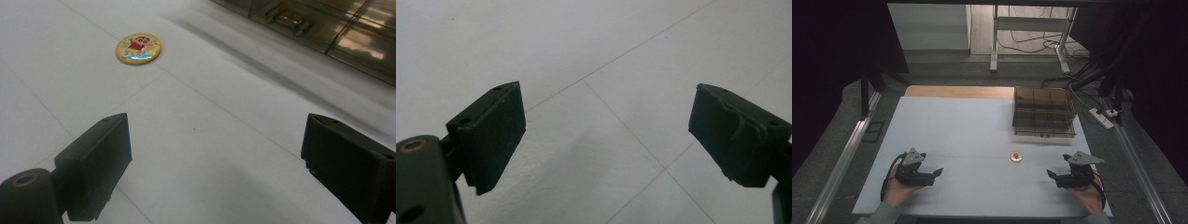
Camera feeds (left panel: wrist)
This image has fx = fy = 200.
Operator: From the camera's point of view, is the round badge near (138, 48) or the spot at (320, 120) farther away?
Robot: It's the round badge near (138, 48).
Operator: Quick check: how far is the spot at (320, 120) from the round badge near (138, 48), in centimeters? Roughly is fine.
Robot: 17 centimeters or so.
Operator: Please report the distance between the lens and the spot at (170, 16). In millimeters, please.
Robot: It's about 238 millimeters away.
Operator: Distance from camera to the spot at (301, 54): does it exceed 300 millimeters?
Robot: No.
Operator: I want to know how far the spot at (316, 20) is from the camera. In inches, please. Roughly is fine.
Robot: It's about 6 inches away.
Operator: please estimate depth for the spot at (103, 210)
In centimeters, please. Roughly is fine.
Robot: About 12 centimeters from the camera.
